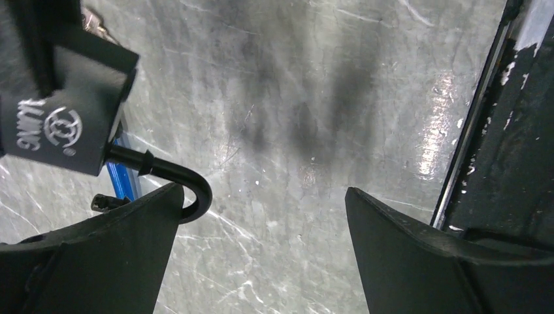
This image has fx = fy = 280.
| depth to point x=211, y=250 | 23.4 cm |
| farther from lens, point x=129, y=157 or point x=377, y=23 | point x=377, y=23 |
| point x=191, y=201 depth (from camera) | 22.3 cm |
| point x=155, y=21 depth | 18.1 cm |
